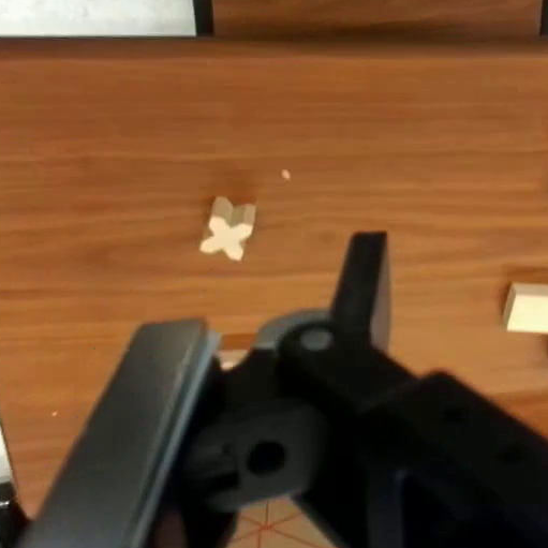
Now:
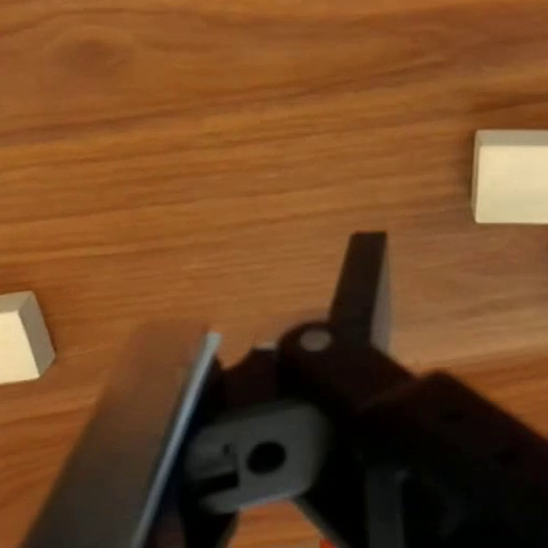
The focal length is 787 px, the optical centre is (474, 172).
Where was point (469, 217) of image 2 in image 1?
[502, 326]
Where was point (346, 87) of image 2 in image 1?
[450, 259]
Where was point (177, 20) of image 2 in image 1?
[373, 225]
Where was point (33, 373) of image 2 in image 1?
hidden
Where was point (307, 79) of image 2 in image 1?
[431, 255]
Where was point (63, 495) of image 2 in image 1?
on the gripper
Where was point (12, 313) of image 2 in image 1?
hidden
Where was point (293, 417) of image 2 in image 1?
on the gripper
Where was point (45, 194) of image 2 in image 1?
[285, 301]
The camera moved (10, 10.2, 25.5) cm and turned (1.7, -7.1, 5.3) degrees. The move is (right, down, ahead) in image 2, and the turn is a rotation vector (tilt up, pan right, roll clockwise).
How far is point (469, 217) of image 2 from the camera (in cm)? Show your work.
In image 1: (502, 326)
Lens distortion: small
Corrected for the turn = (502, 326) rotated by (-1.7, 7.1, -5.3) degrees = (617, 345)
Parallax in x = 617 - 469 = 148 px
Pixels from centre = 617 - 474 = 143 px
Depth = (focal length * move right - pixels from centre * move ahead) / parallax = (787 * 10 - 143 * 25.5) / 148 = (7870 - 3646.5) / 148 = 4223.5 / 148 = 28.5 cm
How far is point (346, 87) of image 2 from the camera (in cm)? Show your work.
In image 1: (450, 259)
Lens distortion: small
Corrected for the turn = (450, 259) rotated by (-1.7, 7.1, -5.3) degrees = (557, 280)
Parallax in x = 557 - 346 = 211 px
Pixels from centre = 557 - 474 = 83 px
Depth = (focal length * move right - pixels from centre * move ahead) / parallax = (787 * 10 - 83 * 25.5) / 211 = (7870 - 2116.5) / 211 = 5753.5 / 211 = 27.3 cm
